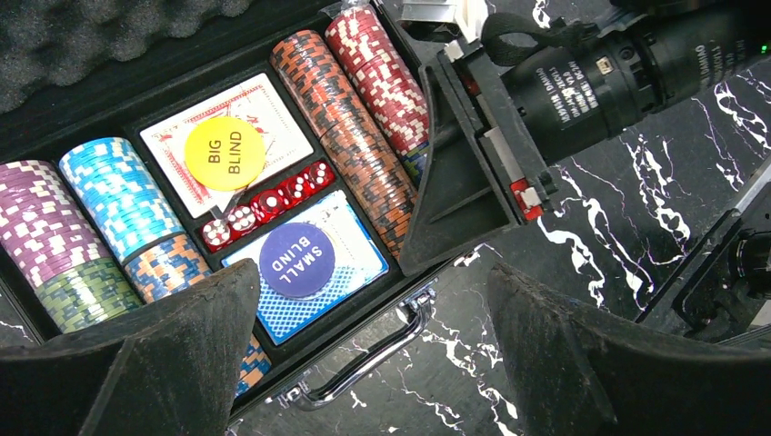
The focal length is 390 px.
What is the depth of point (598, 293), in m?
0.345
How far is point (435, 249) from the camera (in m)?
0.235
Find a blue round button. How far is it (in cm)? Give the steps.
Pixel: (298, 250)
Endpoints: (270, 286), (324, 232)
Span in pixels = sqrt((324 - 270)^2 + (286 - 232)^2) = 76 px
True span ≈ 4.7 cm
Distance from the camera = focal length * true span / span in pixels = 390 * 4.7 / 76 = 24.1 cm
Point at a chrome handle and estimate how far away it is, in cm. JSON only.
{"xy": [309, 399], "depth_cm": 26.6}
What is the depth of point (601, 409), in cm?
7.3
